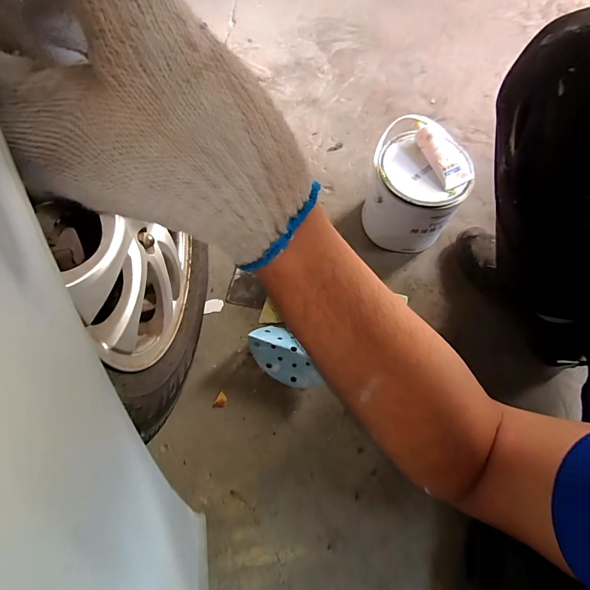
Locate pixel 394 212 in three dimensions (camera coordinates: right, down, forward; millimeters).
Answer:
(173, -143, 619)

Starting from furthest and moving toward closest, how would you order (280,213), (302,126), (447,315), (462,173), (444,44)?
(444,44)
(302,126)
(447,315)
(462,173)
(280,213)

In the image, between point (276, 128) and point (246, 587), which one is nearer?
point (276, 128)

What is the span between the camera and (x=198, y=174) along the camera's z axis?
11.2cm

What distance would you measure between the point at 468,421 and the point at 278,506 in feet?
1.411

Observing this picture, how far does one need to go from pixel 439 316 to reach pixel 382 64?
0.661m

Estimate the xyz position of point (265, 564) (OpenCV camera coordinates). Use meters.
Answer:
(-0.042, 0.388, 0.516)

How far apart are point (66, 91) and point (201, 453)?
565mm

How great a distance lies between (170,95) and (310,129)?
0.785 metres

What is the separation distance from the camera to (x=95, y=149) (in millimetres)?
104

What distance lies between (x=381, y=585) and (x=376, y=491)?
13.8 centimetres

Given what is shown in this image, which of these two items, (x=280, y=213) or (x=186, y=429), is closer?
(x=280, y=213)

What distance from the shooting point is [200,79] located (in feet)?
0.333

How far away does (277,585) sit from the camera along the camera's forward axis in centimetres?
51.7

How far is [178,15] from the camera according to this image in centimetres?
9.6

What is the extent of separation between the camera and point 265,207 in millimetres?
124

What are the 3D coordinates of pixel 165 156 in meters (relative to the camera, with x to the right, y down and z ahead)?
(-0.039, -0.042, 0.107)

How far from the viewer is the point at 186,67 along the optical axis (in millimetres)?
99

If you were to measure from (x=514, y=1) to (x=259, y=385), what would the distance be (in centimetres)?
126.8

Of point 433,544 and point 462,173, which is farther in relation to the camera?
point 462,173

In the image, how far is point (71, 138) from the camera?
0.102 meters

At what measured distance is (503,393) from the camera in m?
0.612

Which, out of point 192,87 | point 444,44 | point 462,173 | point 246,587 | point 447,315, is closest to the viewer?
point 192,87
